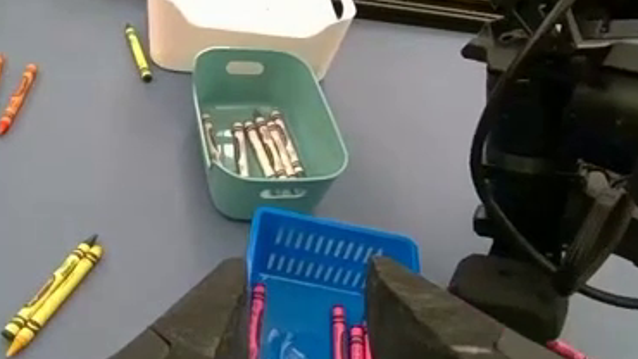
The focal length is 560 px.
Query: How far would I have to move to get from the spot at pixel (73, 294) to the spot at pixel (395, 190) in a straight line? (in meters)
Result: 0.282 m.
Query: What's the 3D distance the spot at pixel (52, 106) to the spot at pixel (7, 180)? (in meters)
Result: 0.090 m.
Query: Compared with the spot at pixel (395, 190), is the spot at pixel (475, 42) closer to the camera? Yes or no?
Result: Yes.
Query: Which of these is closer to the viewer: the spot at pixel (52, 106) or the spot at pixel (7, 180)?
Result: The spot at pixel (7, 180).
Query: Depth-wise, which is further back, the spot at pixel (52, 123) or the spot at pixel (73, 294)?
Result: The spot at pixel (52, 123).
